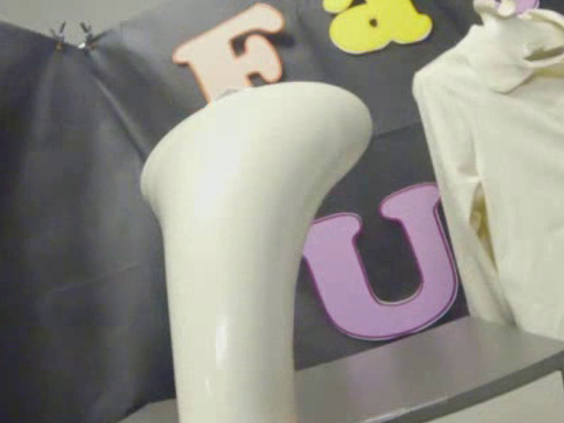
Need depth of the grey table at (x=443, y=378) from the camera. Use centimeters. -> That's 34.4 centimeters.
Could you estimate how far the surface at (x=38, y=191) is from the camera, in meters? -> About 0.679 meters.
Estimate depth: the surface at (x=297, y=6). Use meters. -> Around 0.956 meters.
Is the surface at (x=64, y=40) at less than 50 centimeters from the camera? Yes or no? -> No.
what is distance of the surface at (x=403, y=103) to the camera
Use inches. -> About 33.4 inches.
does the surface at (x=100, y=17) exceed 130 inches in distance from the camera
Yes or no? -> No.
